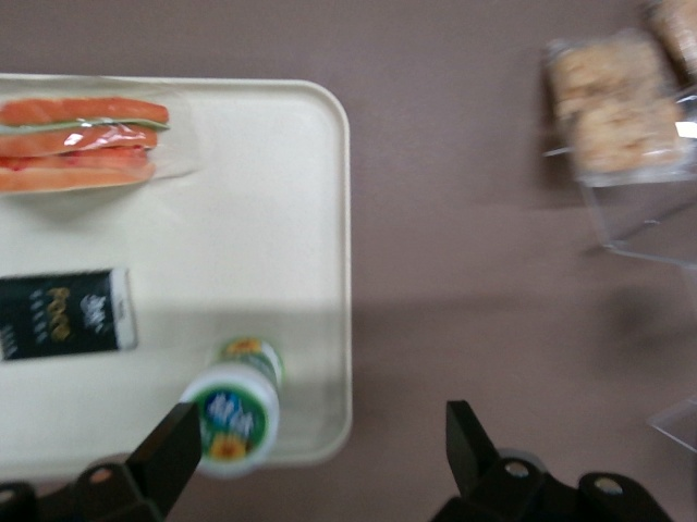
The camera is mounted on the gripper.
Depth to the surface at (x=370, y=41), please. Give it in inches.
Roughly 11.4 in from the viewpoint.

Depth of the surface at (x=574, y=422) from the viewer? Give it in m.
Estimated at 0.332 m.

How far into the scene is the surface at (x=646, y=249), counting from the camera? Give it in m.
Its depth is about 0.322 m.

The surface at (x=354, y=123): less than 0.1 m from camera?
nope

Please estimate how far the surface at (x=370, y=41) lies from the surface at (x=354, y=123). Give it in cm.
They're about 5.7 cm apart.

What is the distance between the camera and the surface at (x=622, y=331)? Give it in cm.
The surface at (x=622, y=331) sits about 32.8 cm away.

